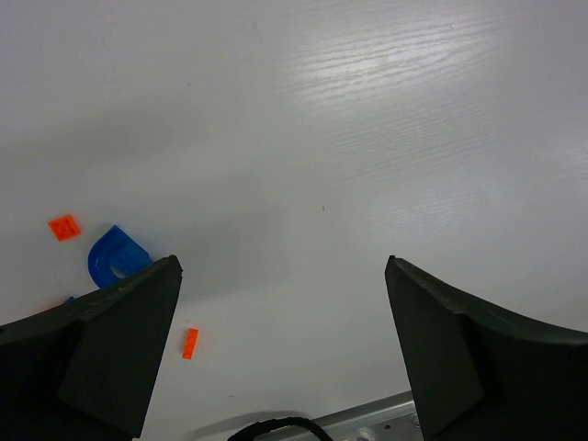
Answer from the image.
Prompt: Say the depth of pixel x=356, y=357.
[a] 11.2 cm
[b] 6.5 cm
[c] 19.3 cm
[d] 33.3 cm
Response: d

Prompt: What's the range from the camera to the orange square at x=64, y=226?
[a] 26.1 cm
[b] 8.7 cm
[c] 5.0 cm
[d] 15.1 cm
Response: a

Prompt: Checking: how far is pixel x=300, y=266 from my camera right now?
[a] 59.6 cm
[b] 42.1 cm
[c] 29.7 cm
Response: c

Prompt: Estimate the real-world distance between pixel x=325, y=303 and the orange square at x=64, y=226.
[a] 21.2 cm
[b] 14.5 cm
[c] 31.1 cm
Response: a

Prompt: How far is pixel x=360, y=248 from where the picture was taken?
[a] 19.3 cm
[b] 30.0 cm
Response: b

